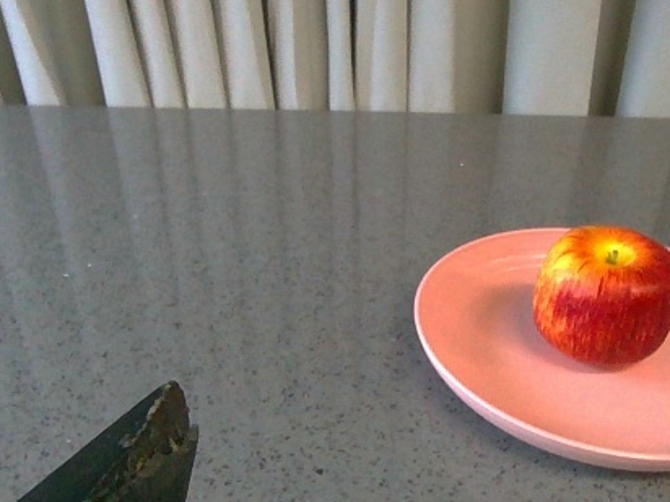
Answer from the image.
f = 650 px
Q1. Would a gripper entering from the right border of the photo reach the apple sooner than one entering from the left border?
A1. yes

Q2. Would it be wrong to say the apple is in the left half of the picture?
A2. yes

